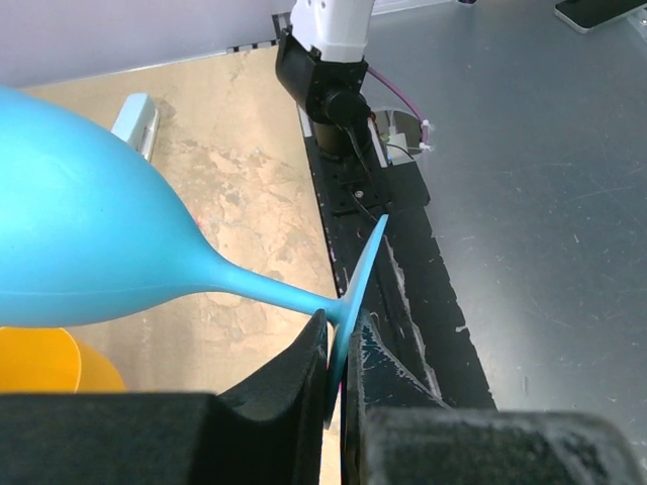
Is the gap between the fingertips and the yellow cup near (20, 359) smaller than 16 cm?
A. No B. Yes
A
